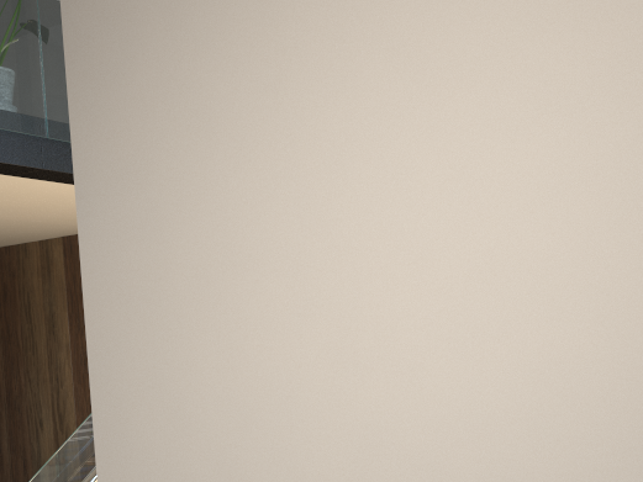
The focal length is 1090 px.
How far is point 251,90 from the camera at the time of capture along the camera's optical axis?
60 centimetres

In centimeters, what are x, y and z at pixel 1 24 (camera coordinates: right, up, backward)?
(-196, 133, -675)

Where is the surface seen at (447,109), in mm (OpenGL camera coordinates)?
(61, 63, -543)

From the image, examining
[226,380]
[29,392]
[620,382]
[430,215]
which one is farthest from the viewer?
[29,392]

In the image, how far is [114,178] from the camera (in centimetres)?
64

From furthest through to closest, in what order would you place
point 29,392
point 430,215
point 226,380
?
point 29,392
point 226,380
point 430,215

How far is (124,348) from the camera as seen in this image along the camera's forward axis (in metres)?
0.63

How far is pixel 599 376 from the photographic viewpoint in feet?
1.64

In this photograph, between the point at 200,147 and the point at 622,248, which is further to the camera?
the point at 200,147

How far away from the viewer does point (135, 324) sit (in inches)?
24.7

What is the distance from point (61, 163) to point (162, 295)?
6744 millimetres

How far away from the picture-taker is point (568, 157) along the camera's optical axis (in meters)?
0.51

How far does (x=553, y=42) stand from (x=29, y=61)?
677cm

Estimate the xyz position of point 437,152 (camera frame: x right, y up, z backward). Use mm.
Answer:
(56, 43, -544)

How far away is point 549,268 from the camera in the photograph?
51cm

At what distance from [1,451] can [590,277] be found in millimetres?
10997

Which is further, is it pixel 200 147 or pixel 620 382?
pixel 200 147

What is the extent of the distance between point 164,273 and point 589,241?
0.78 ft

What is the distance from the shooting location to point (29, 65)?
22.7 ft

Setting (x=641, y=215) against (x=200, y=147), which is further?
(x=200, y=147)

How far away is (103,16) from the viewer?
2.13 feet

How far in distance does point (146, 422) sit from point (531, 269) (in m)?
0.24

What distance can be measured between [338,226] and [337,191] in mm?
18
